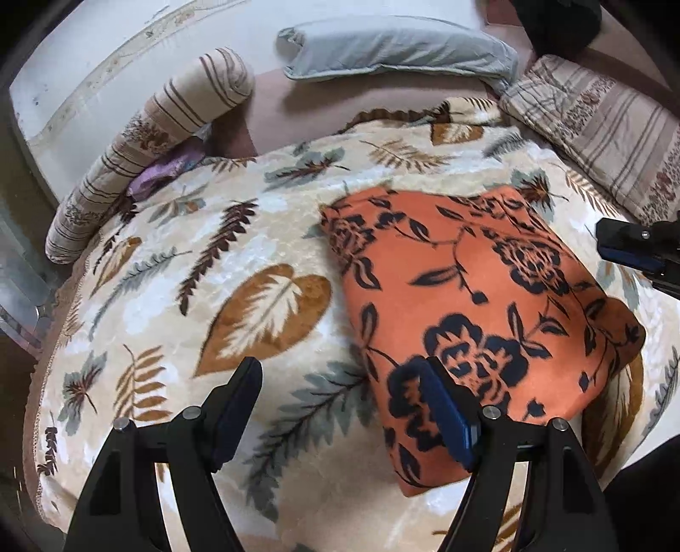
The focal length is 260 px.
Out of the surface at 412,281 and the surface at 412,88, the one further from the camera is the surface at 412,88.
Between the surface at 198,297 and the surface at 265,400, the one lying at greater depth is the surface at 198,297.
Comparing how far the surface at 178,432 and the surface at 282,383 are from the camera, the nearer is the surface at 178,432.
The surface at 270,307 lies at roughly 25.4 centimeters from the camera.
